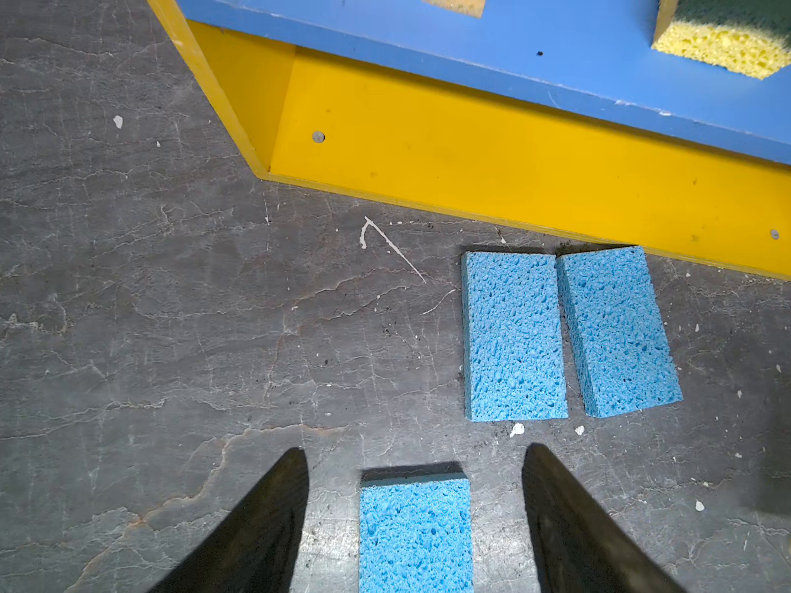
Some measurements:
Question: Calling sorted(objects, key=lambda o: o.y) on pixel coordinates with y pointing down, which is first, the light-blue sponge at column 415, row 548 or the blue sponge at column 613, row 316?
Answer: the blue sponge

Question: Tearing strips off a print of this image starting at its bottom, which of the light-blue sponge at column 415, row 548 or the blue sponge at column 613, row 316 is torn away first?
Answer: the light-blue sponge

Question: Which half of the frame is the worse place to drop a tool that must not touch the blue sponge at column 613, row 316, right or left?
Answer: right

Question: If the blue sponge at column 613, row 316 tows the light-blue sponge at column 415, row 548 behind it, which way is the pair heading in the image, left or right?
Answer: right

